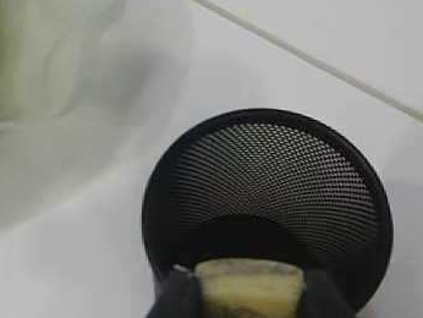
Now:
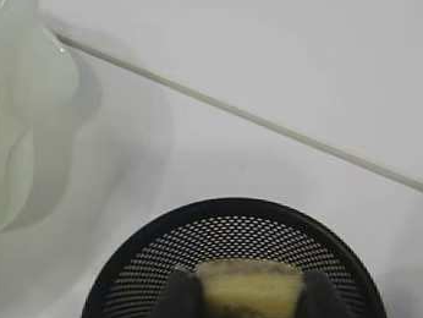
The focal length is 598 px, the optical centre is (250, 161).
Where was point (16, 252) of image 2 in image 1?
[49, 139]
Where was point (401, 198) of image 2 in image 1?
[396, 122]
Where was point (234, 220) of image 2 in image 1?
[266, 127]
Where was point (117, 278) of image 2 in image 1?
[171, 165]
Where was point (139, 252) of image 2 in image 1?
[188, 146]
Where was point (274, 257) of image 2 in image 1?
[296, 160]
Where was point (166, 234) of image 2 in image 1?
[210, 134]
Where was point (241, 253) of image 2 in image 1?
[268, 155]
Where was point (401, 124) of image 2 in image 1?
[403, 54]
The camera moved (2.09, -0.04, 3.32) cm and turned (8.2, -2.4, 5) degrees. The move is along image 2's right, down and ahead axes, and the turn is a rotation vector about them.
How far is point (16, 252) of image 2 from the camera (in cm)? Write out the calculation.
Same point in image 1: (49, 139)
Lens distortion: small
Without the rotation = (49, 139) rotated by (-8.2, 2.4, -5) degrees = (78, 241)
Shift in x = 78 - 16 = 62 px
Pixels from centre = 78 - 250 = -172 px
Depth = (focal length · move right - pixels from centre · move ahead) / shift = (598 · 2.09 - (-172) · 3.32) / 62 = (1249.82 - (-571.04)) / 62 = 1820.86 / 62 = 29.4 cm
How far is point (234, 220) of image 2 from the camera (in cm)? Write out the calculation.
Same point in image 1: (266, 127)
Lens distortion: small
Without the rotation = (266, 127) rotated by (-8.2, 2.4, -5) degrees = (292, 210)
Shift in x = 292 - 234 = 58 px
Pixels from centre = 292 - 250 = 42 px
Depth = (focal length · move right - pixels from centre · move ahead) / shift = (598 · 2.09 - 42 · 3.32) / 58 = (1249.82 - 139.44) / 58 = 1110.38 / 58 = 19.1 cm
